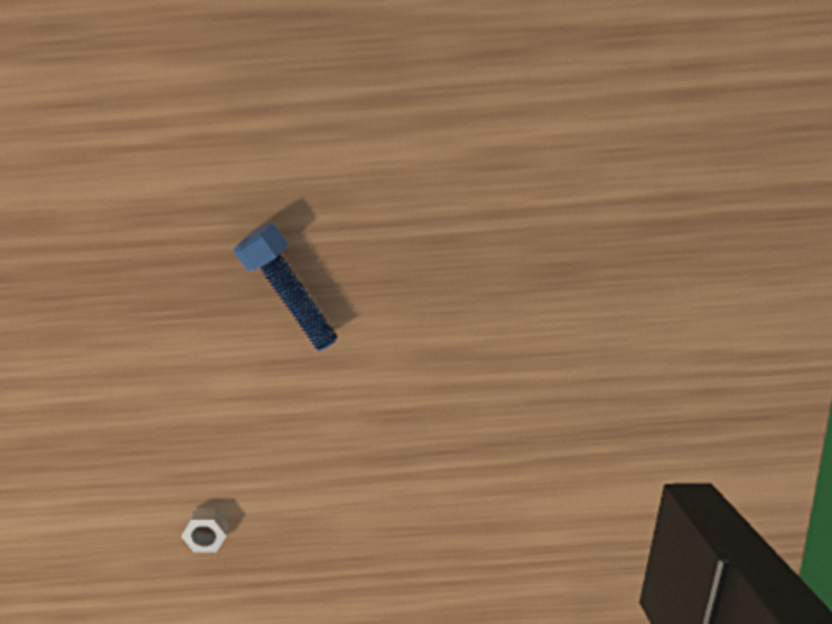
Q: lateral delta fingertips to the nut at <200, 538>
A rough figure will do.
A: 5 cm left
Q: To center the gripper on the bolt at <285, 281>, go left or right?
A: Left
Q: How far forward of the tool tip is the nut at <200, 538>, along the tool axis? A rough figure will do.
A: About 17 cm
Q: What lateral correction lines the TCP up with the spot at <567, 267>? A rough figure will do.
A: 9 cm right
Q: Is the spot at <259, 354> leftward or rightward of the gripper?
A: Left
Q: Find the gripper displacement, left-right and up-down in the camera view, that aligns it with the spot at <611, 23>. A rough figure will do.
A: 10 cm right and 7 cm up
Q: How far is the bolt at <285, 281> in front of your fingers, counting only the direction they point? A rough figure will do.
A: About 16 cm
